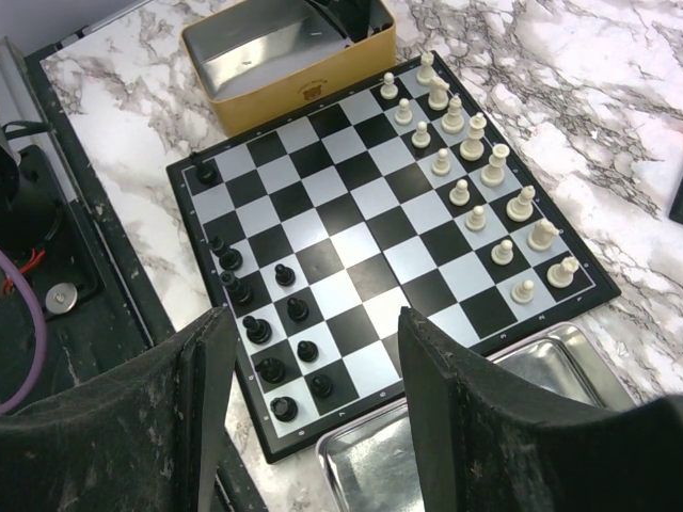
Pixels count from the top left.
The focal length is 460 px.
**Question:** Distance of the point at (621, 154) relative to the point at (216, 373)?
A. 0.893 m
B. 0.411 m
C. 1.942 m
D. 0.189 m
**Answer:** B

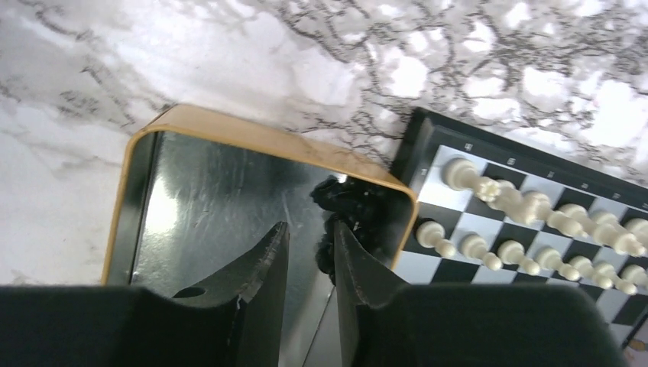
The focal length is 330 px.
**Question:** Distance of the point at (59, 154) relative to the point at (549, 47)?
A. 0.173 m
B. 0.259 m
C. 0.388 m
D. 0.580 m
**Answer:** B

